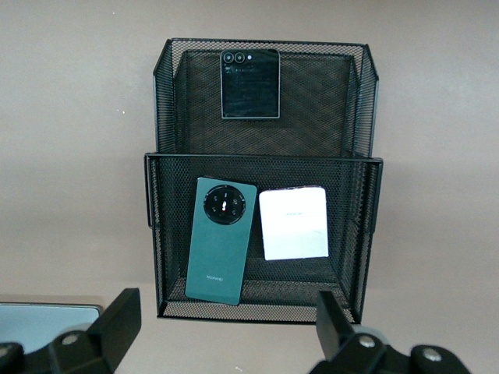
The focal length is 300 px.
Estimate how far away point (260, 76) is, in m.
0.372
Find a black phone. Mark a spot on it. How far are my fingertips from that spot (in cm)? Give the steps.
Where the fingertips would meet: at (231, 297), depth ≈ 16.4 cm
Black phone: at (250, 72), depth ≈ 36.9 cm
Ahead = object depth - fingertip depth = 36.9 - 16.4 = 20.5 cm
Right of the fingertips ≈ 1.0 cm
Down from the fingertips ≈ -20.2 cm
Distance = √(ahead² + right² + down²) = √(20.5² + 1.0² + (-20.2)²) = 28.8 cm
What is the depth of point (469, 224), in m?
0.483
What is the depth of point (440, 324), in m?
0.524
